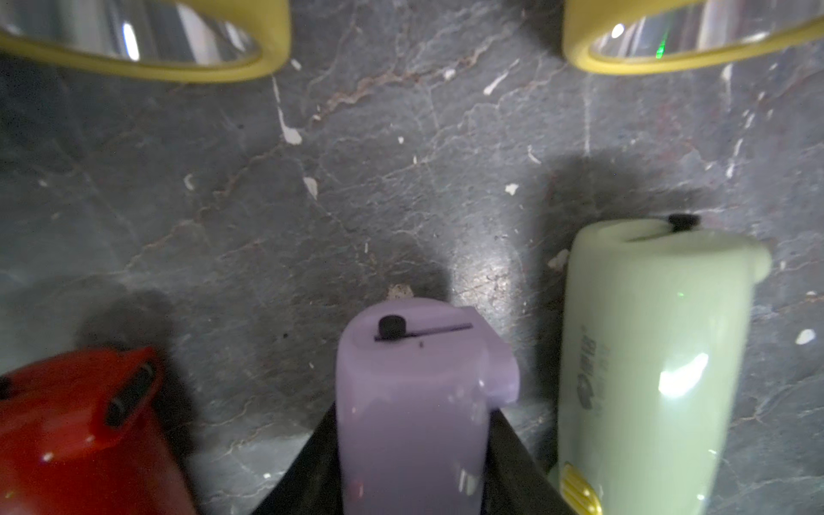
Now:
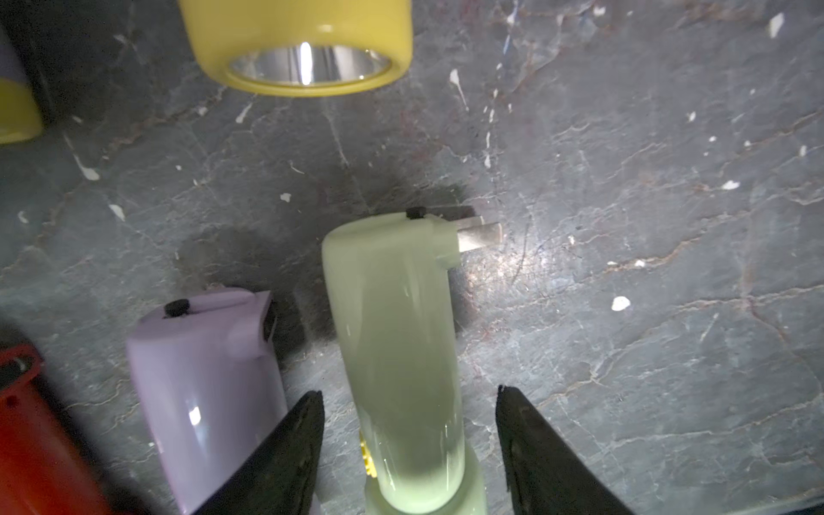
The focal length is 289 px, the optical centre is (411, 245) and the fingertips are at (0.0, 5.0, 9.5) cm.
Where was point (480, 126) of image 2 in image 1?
[735, 131]
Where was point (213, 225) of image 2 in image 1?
[419, 215]
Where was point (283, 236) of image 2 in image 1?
[495, 235]
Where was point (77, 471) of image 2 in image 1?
[186, 510]
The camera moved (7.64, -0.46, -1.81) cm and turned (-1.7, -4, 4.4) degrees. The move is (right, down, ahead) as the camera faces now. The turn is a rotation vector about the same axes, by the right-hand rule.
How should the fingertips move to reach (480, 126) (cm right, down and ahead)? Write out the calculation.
Match in image 1: (735, 131)
Lens distortion: small
Without the rotation = (735, 131) rotated by (1.7, 4, -4.4) degrees = (778, 82)
Disparity in x = 778 - 480 = 298 px
Pixels from centre = 778 - 411 = 367 px
Depth = (focal length * move right - pixels from centre * move ahead) / disparity = (289 * 7.64 - 367 * (-1.81)) / 298 = (2207.96 - (-664.27)) / 298 = 2872.23 / 298 = 9.6 cm
Right of the camera: about 2.3 cm
Down from the camera: about -3.7 cm
From the fingertips = (right, down, depth) - fingertips = (2.3, -3.7, 9.6) - (0.0, 5.0, 9.5) = (2.3, -8.7, 0.1) cm
Would the fingertips close on that exact spot? no
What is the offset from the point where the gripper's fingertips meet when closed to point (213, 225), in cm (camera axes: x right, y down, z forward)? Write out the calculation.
Match in image 1: (419, 215)
Lens distortion: small
Without the rotation = (419, 215) rotated by (1.7, 4, -4.4) degrees = (437, 205)
Disparity in x = 437 - 213 = 224 px
Pixels from centre = 437 - 411 = 26 px
Depth = (focal length * move right - pixels from centre * move ahead) / disparity = (289 * 7.64 - 26 * (-1.81)) / 224 = (2207.96 - (-47.06)) / 224 = 2255.02 / 224 = 10.1 cm
Right of the camera = (x - centre x) * depth / focal length = (213 - 411) * 10.1 / 289 = -6.9 cm
Down from the camera = (y - centre y) * depth / focal length = (225 - 245) * 10.1 / 289 = -0.7 cm
From the fingertips = (right, down, depth) - fingertips = (-6.9, -0.7, 10.1) - (0.0, 5.0, 9.5) = (-6.9, -5.7, 0.6) cm
Would the fingertips close on that exact spot? no
